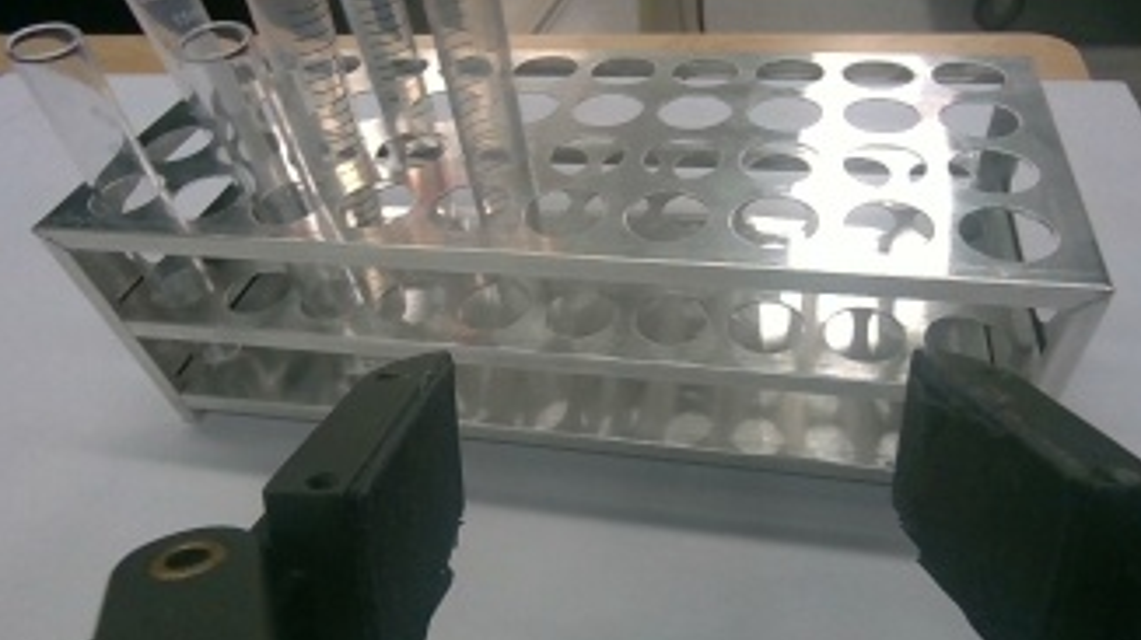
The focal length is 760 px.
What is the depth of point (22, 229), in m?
0.326
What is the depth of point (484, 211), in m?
0.175
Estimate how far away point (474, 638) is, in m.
0.184
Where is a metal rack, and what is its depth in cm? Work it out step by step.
Pixel: (803, 215)
Edges: (40, 235), (1103, 274)
Size in the image = √((1103 − 40)² + (274 − 235)²) = 1064 px
True size ≈ 24.3 cm
Distance = focal length × true size / size in the image = 760 × 24.3 / 1064 = 17.4 cm
